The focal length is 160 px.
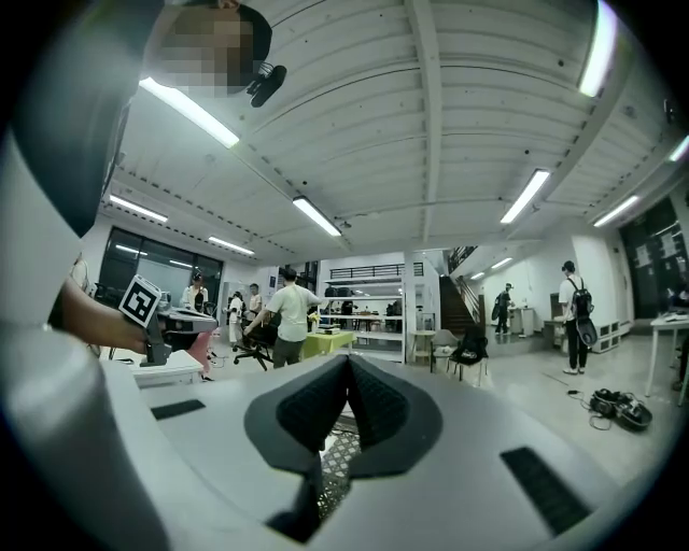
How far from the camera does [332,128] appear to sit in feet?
4.222

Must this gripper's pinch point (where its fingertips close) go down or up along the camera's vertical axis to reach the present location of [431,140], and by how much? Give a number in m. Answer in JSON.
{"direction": "up", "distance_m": 1.330}

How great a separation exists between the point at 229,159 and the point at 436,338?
3976mm

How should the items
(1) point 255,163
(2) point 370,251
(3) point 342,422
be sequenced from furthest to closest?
(2) point 370,251, (1) point 255,163, (3) point 342,422

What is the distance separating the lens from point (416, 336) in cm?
302.2

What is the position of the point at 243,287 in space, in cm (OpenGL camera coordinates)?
(-327.7, -36.6, -467.0)

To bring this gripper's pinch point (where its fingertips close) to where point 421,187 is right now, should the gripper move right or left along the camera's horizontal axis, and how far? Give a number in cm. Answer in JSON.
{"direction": "right", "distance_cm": 108.3}

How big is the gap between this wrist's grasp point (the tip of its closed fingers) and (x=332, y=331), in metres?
2.469

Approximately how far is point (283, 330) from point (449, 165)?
2.837m

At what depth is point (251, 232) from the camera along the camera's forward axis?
3475mm

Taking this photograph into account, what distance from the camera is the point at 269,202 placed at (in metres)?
2.445

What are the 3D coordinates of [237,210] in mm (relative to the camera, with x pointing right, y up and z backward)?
(-2019, 1218, -2552)

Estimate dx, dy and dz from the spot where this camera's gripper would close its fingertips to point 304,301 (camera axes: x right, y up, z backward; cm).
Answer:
(-52.2, -26.3, -185.5)

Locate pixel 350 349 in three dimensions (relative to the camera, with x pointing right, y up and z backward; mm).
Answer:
(62, -1315, -2790)

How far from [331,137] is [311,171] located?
56.1cm

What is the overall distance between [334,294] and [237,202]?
8.962 feet

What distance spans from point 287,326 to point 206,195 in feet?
8.355

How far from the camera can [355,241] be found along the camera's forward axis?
4.019 metres

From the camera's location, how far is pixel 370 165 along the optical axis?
1.752 metres

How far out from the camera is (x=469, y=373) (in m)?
2.054

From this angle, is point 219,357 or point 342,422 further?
point 219,357

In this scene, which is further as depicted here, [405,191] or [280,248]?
[280,248]

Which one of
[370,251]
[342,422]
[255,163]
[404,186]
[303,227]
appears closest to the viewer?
[342,422]

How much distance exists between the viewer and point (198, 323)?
0.244m

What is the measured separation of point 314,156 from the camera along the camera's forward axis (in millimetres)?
1629

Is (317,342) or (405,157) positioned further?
(317,342)

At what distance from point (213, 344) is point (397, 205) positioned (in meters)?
5.156
